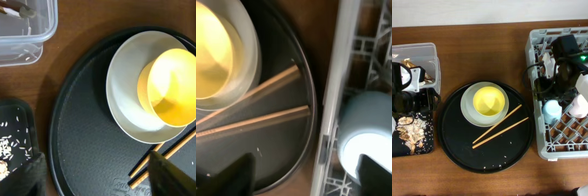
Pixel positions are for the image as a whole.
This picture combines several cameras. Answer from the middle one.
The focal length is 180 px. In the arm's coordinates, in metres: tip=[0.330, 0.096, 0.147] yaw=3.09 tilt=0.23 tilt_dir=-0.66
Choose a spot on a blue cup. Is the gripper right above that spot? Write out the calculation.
Blue cup: at (371, 135)
Going straight down, the gripper lands at: (319, 117)
Gap right in the image ~ 0.042 m
Gap up in the image ~ -0.008 m
Image right, in the arm's axes = (cos(yaw), sin(yaw)) = (cos(3.09), sin(3.09)) = (-0.999, 0.052)
Image up, in the arm's axes = (-sin(yaw), cos(yaw)) = (-0.052, -0.999)
Move = gap right * image right + gap up * image up = 0.042 * (-0.999, 0.052) + (-0.008) * (-0.052, -0.999) = (-0.042, 0.010) m
Goal = tip + move = (0.330, 0.096) + (-0.042, 0.010) = (0.288, 0.106) m
Distance to move = sqrt((-0.042)**2 + 0.010**2) = 0.043 m
Lined up (within 0.02 m)? 0.043 >= 0.02, so no
